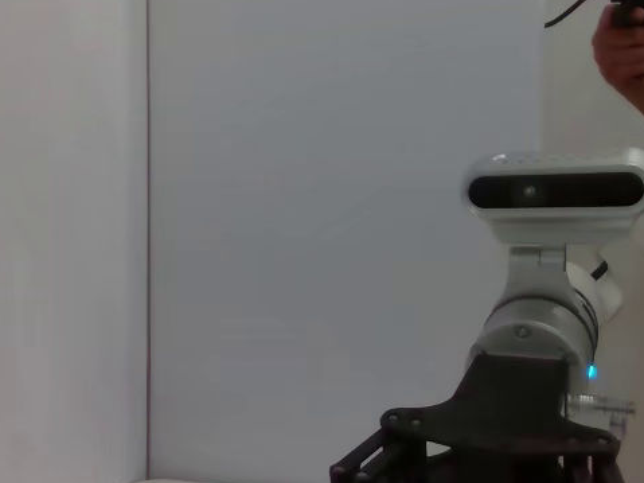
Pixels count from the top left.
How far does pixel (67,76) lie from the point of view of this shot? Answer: 28 in
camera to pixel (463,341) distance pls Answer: 32 in
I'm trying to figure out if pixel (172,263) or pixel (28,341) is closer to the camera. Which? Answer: pixel (28,341)
